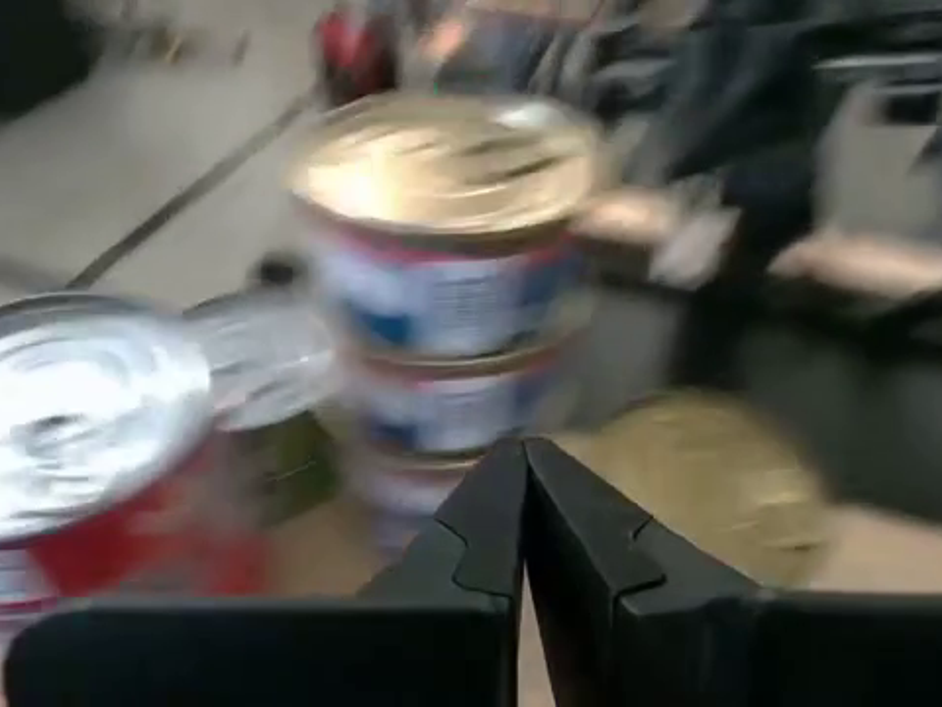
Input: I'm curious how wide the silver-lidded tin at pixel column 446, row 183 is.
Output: 6.1 centimeters.
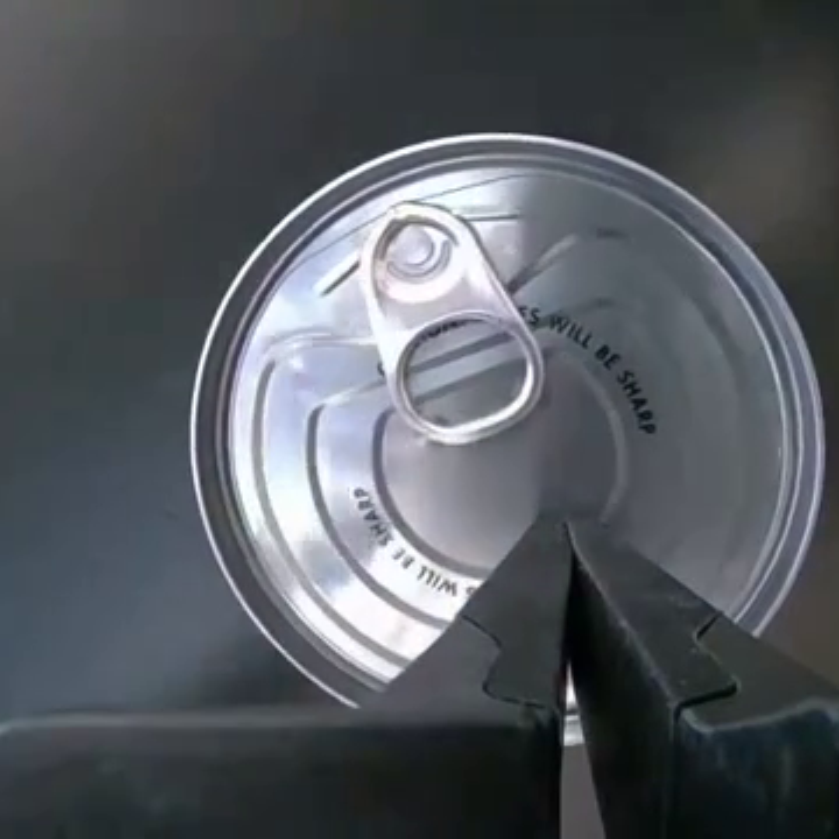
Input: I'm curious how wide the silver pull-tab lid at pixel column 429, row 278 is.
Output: 2.2 centimeters.
